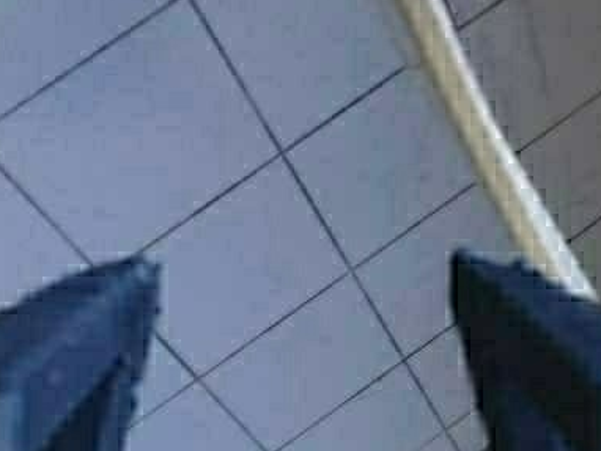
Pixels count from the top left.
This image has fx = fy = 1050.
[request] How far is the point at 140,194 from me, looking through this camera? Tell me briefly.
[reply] 1.3 m from the camera.
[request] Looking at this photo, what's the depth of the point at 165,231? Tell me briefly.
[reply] Roughly 1.4 m.
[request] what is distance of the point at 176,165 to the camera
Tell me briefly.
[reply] It's roughly 1.4 m from the lens.
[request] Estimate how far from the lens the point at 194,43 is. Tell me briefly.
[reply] About 1.3 m.
